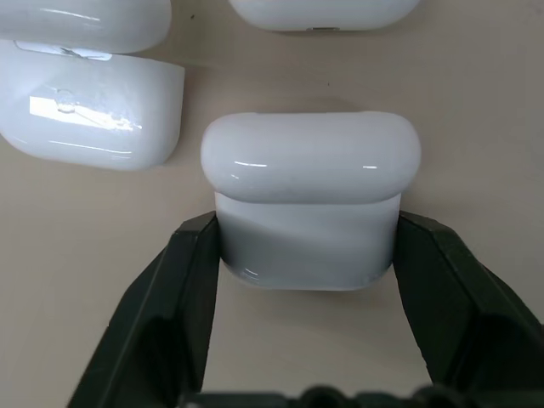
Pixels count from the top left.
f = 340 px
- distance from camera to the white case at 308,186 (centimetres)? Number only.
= 7.6
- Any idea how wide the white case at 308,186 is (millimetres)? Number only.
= 46
